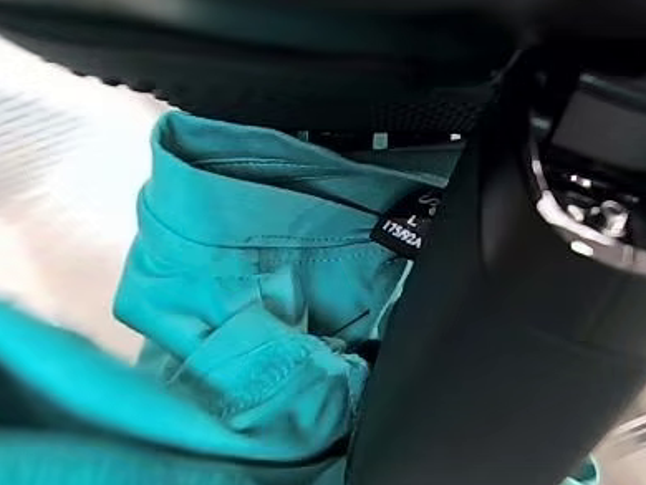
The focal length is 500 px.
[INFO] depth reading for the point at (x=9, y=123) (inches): 11.5
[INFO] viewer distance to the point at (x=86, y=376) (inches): 3.7
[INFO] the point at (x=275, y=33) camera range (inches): 2.4
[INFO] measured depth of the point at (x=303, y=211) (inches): 3.8
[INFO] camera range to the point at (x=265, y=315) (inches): 3.9
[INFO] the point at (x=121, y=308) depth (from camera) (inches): 4.3
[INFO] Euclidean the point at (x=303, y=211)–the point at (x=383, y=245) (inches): 0.7
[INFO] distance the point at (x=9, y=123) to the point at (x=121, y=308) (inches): 9.2
